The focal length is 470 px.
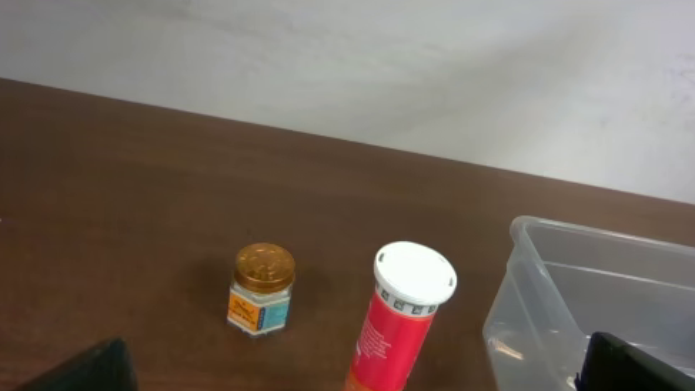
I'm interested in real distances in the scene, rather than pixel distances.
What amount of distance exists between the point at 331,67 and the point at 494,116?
0.23m

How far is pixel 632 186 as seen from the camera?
2.271 feet

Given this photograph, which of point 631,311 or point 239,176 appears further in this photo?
point 239,176

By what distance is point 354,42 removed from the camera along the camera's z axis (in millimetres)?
573

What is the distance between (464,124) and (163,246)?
42.4 centimetres

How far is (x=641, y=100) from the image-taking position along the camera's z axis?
2.044ft

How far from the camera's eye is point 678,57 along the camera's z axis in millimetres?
595

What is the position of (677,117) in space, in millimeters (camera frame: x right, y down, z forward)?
(468, -110, 637)

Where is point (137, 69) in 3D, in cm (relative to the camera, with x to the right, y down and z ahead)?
(-26.0, -15.7, 58.1)

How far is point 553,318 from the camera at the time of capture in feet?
0.81

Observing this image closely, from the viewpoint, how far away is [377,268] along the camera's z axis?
0.597 ft

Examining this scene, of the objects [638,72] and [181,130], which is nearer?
[181,130]

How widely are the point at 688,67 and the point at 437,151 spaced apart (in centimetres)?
35.2

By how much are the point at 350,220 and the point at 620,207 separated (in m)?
0.42

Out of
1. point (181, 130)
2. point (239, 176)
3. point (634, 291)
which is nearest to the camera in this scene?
point (634, 291)

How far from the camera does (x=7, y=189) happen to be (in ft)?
1.31

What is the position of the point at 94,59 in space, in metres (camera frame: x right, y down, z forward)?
(-0.309, -0.167, 0.573)

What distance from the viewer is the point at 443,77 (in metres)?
0.60

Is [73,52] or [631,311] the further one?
[73,52]

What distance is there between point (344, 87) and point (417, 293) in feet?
1.53

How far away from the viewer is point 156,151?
506mm

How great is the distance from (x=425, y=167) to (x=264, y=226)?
26.8cm

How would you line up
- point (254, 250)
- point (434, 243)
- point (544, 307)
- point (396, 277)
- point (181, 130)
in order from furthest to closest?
point (181, 130) → point (434, 243) → point (254, 250) → point (544, 307) → point (396, 277)
